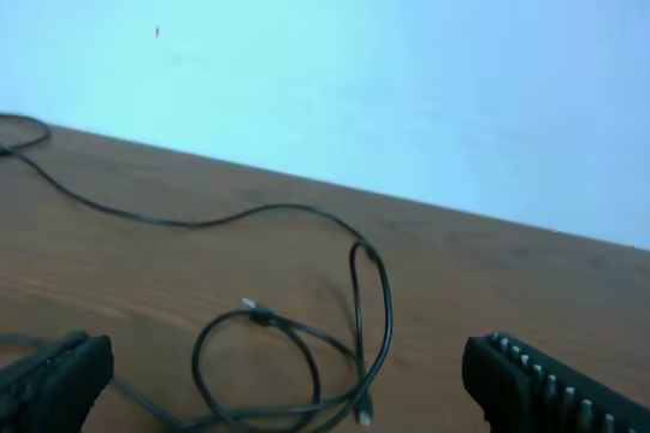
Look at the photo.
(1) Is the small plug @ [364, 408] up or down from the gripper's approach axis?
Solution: down
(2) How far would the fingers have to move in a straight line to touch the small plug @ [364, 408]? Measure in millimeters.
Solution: ~225 mm
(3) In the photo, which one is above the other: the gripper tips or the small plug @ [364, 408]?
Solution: the gripper tips
